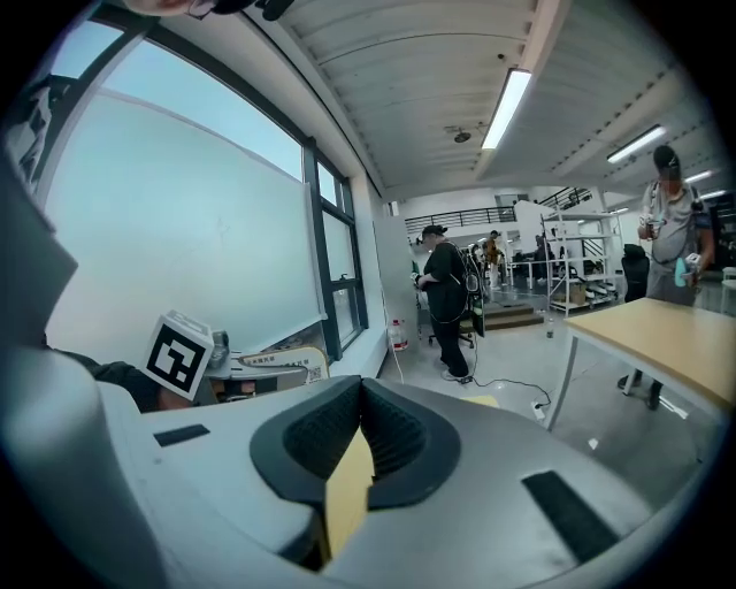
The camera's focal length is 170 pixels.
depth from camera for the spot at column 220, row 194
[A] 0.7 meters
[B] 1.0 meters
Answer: A
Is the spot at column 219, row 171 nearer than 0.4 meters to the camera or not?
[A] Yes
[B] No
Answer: B
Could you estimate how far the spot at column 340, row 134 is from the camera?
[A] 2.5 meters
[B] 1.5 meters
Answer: B
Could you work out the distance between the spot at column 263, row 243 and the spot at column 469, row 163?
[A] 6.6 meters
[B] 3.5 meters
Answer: B
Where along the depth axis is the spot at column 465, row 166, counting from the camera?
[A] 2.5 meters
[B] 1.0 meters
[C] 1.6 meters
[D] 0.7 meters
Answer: A
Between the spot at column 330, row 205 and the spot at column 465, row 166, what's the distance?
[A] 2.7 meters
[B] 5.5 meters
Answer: A
